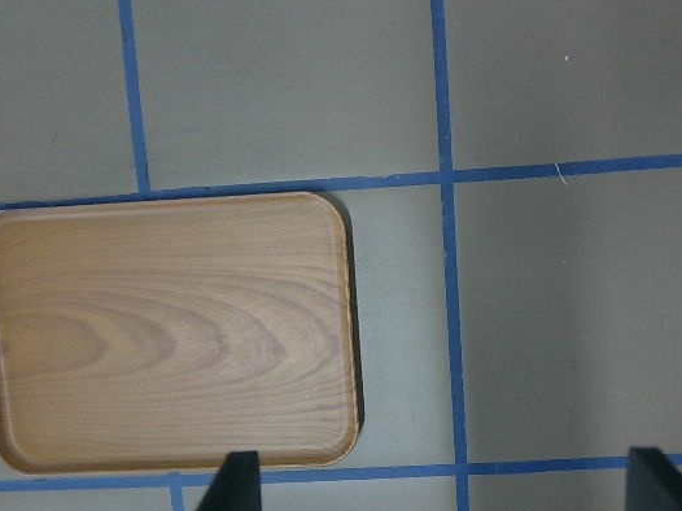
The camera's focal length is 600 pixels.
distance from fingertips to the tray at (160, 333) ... 39.6 cm
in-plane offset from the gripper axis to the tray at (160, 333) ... 20.8 cm to the left, then 5.1 cm down
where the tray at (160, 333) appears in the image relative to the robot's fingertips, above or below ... above
